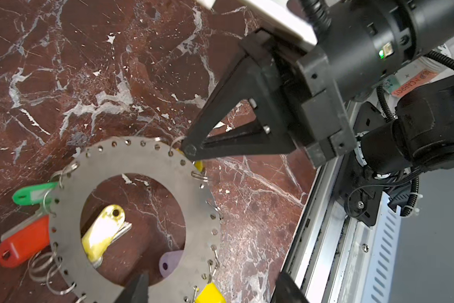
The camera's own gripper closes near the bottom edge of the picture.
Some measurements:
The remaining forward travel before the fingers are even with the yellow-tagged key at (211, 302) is 8cm.
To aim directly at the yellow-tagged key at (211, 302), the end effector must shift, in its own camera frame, down.
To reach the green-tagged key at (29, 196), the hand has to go left.
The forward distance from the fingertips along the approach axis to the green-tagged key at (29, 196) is 12cm.
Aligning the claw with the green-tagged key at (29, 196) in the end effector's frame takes 15cm to the left and 5cm down.
